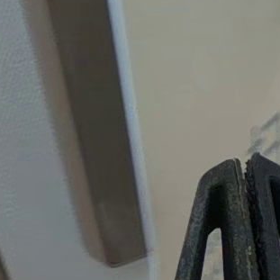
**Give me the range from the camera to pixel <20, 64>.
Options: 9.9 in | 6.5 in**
9.9 in

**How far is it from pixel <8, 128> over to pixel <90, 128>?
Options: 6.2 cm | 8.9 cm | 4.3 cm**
4.3 cm

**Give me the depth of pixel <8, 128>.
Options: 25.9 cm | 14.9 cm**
25.9 cm

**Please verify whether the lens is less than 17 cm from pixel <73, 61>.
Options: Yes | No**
No

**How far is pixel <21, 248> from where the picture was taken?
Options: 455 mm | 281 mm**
281 mm

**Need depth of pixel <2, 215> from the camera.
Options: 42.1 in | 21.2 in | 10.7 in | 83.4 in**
10.7 in

